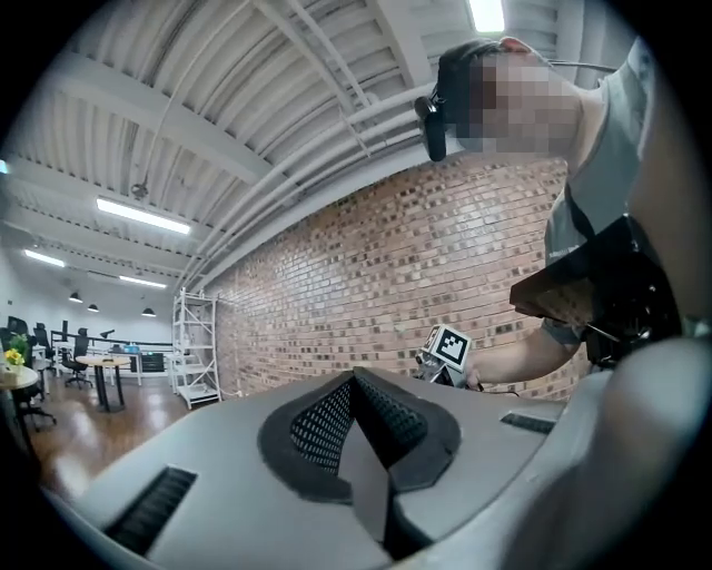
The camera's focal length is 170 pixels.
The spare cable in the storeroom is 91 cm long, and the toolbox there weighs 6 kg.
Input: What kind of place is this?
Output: It is an indoor office or workshop space with desks and office chairs.
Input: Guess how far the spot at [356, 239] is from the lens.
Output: The camera is 136 centimetres from the spot at [356, 239].
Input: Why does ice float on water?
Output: Ice floats because it is less dense than liquid water.
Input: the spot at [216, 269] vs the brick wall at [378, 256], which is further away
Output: The spot at [216, 269], I'd say.
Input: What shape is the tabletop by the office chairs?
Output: Round
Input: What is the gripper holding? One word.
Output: Nothing
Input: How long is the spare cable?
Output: The spare cable is 91 cm long.
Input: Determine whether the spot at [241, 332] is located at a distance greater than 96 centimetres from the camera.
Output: Yes.
